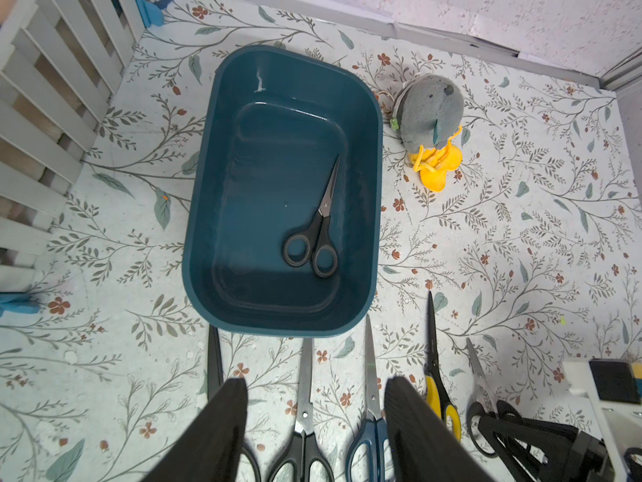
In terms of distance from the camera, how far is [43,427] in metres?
0.22

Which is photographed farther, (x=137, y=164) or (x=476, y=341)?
(x=476, y=341)

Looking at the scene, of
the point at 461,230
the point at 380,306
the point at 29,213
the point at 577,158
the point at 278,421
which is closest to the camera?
the point at 29,213

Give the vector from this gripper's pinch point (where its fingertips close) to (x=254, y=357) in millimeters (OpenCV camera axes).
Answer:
(-67, 57, 171)

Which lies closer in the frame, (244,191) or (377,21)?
(244,191)

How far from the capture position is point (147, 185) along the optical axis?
10.37 inches

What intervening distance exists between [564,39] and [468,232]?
0.38 meters

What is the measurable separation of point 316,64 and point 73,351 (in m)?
0.33

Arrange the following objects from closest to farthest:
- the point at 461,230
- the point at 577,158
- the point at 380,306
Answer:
1. the point at 380,306
2. the point at 461,230
3. the point at 577,158

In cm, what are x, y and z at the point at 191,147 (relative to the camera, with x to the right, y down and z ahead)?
(-13.2, -9.0, 27.8)

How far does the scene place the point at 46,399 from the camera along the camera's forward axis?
0.22 metres

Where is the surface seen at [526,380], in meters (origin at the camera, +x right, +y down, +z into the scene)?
(0.262, 0.166, 0.337)

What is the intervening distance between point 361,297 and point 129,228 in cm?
22.5

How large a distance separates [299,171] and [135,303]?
0.652 ft

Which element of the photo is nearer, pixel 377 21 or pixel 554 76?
pixel 377 21

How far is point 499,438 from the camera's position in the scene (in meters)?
0.28

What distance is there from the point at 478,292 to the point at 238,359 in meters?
0.29

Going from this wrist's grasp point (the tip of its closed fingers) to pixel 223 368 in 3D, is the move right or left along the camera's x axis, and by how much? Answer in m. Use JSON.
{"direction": "left", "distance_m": 0.094}

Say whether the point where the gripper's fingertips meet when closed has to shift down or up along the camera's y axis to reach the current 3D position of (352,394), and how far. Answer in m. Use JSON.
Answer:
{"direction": "down", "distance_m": 0.101}

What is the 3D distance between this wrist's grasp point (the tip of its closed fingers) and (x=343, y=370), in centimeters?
20.6

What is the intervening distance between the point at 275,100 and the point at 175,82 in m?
0.10

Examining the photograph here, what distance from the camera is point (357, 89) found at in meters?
0.29

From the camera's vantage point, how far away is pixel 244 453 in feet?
0.82

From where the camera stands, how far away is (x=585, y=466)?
22.8cm

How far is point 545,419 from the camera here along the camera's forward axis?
0.34 m

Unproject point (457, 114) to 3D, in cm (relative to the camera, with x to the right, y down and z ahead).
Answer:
(15.4, -13.4, 29.8)

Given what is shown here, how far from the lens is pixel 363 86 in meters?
0.28
